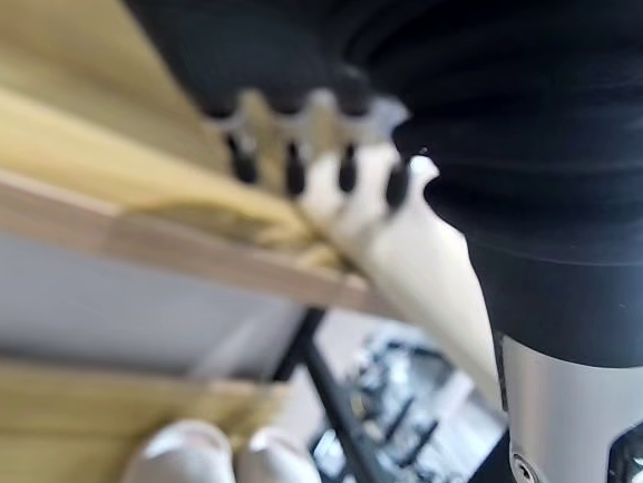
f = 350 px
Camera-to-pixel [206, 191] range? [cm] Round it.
20
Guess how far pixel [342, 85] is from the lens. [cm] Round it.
10
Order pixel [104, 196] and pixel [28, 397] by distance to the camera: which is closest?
pixel [104, 196]
